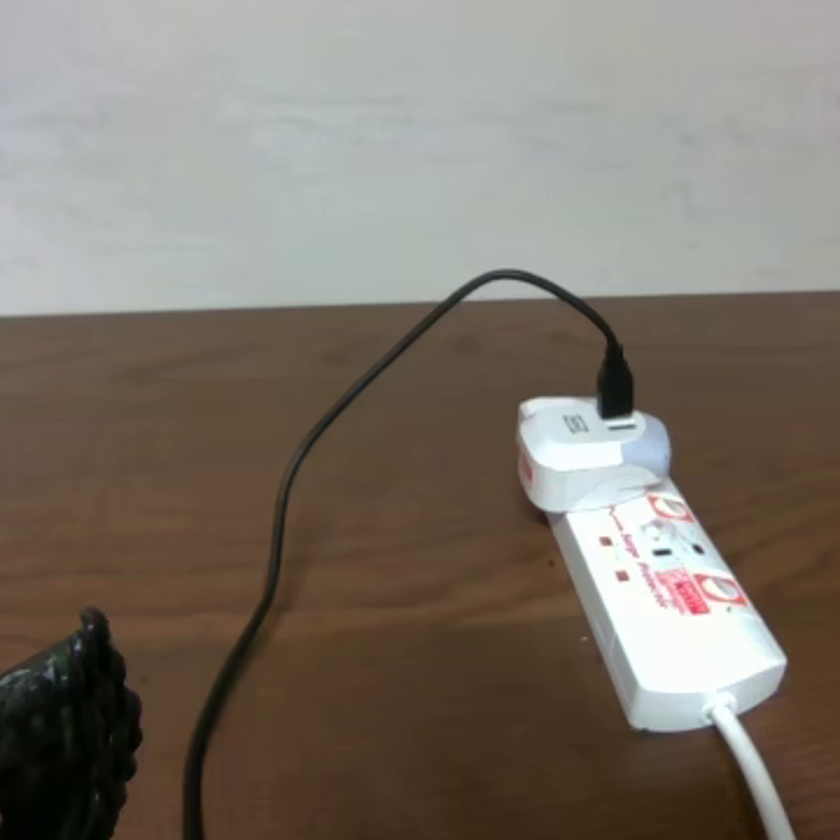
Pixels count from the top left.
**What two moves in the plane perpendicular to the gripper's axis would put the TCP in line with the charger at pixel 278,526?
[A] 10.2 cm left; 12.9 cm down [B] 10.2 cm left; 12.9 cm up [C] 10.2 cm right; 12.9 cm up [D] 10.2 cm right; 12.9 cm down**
[A]

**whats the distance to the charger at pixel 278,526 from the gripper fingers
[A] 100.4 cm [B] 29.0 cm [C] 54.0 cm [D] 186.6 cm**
[B]

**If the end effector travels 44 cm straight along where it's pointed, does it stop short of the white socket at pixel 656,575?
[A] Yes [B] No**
[B]

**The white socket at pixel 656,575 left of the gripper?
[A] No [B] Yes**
[A]

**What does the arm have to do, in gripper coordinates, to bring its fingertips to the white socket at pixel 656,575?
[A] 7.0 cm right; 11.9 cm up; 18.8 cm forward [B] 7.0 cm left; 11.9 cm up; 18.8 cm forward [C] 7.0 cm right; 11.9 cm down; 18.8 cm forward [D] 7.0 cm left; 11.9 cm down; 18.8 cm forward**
[C]

